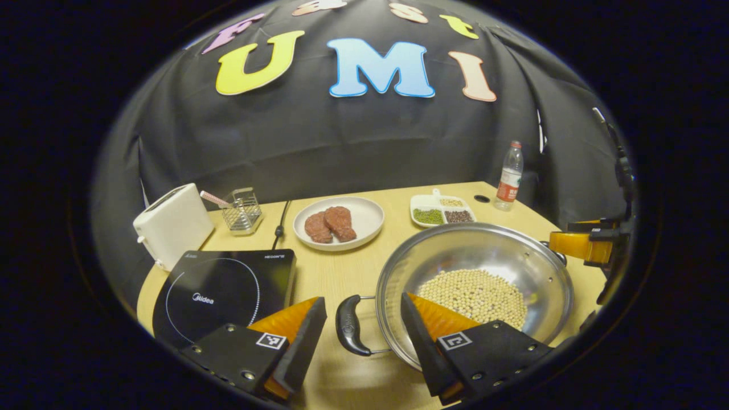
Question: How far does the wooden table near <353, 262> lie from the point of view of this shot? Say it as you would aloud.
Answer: Thirteen inches

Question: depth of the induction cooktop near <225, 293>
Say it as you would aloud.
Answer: Seven inches

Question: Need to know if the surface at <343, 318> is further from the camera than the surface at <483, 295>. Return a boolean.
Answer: False

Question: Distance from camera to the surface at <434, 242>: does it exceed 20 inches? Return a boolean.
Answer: False

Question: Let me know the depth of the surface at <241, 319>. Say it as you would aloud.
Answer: Six inches

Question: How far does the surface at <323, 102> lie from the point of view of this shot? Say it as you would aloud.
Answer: Nineteen inches

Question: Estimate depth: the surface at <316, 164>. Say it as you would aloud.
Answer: Twenty-three inches

